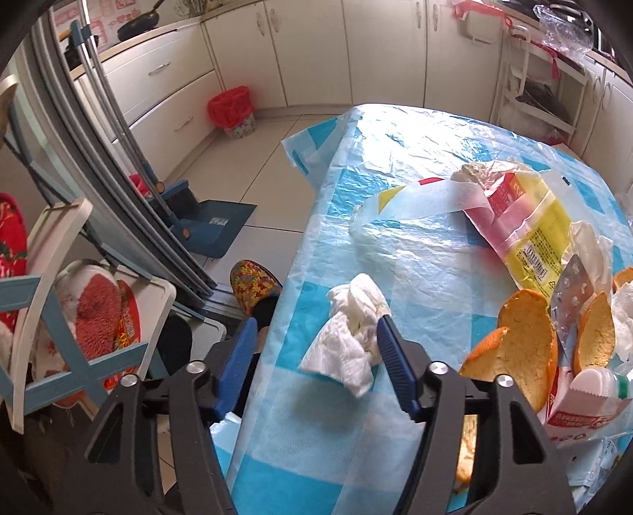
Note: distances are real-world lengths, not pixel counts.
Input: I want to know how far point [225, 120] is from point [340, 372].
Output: Roughly 1.312 m.
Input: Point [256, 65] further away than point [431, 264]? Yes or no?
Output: Yes.
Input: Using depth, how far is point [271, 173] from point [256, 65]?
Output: Roughly 0.691 m.
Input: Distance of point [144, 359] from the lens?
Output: Roughly 0.223 m.
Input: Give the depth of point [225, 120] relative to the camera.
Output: Roughly 1.062 m.
